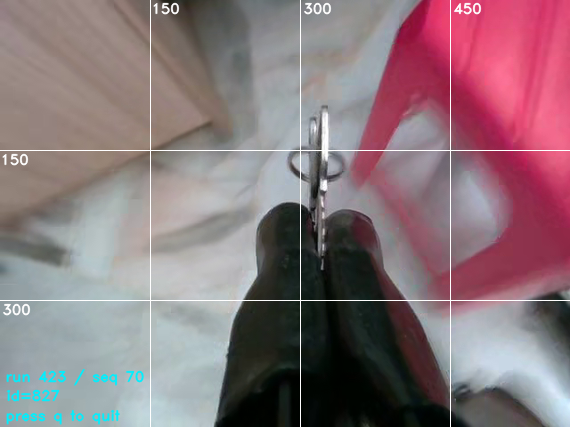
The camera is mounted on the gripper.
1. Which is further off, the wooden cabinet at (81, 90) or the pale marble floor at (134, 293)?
the pale marble floor
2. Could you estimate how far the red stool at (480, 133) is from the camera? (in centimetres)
around 26.8 cm
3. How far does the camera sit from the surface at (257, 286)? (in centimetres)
around 6.7 cm
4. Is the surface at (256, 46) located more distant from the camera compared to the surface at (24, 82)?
yes
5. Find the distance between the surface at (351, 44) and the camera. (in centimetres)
around 80.7 cm
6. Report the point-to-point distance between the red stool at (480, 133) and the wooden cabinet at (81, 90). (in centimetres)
around 51.4 cm
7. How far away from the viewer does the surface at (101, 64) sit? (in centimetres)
around 48.2 cm
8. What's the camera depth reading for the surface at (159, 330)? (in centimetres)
around 76.5 cm
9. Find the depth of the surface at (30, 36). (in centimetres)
around 41.1 cm
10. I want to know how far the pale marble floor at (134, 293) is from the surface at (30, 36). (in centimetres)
around 54.4 cm
